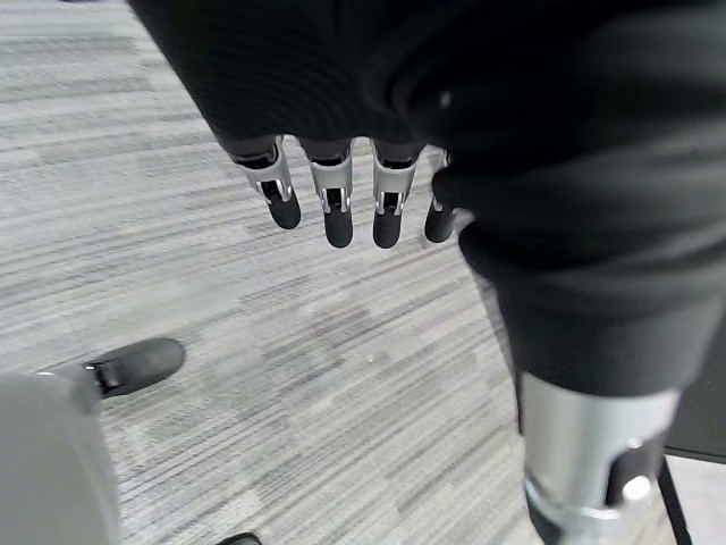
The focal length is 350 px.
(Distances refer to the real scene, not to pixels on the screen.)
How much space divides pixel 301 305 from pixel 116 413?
0.312 m

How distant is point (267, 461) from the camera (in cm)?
59.1

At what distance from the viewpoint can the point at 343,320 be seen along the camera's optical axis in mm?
694

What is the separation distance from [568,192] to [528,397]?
0.149ft

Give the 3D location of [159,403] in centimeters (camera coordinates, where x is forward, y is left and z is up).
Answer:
(53.0, 31.1, -16.3)

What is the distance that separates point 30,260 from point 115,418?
0.251m

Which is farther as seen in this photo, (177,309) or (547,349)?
(177,309)

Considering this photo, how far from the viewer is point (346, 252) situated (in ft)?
2.354

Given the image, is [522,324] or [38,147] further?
[38,147]

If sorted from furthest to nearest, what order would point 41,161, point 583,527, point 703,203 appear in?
point 41,161
point 583,527
point 703,203

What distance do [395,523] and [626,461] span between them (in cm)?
74.7

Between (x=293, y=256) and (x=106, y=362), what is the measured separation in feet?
1.060

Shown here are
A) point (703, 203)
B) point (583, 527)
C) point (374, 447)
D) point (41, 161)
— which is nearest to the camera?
point (703, 203)

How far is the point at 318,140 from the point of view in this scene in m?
0.080

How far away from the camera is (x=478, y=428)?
0.818 m

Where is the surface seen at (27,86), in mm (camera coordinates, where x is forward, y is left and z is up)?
(529, 514, 311)

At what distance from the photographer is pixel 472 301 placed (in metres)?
0.868

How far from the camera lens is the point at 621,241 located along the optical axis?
49 millimetres

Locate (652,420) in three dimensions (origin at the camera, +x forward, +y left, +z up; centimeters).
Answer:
(6.4, -5.1, -2.3)

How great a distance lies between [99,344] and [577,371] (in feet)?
2.035

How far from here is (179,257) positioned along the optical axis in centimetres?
57.3

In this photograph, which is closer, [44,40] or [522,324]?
[522,324]

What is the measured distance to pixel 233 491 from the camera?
56.1 cm
